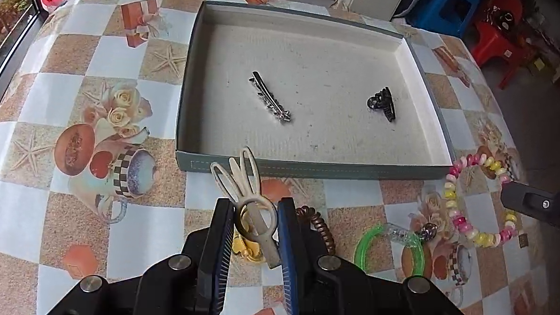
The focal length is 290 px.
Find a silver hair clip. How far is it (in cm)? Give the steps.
Pixel: (264, 93)
Opposite edges: (252, 77), (287, 121)
Apparent span = sqrt((287 - 252)^2 + (121 - 77)^2) = 56 px
True span: about 6.0 cm
Depth = focal length * true span / apparent span = 290 * 6.0 / 56 = 31.1 cm
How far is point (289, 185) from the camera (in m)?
0.264
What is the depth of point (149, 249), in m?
0.211
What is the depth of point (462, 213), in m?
0.275
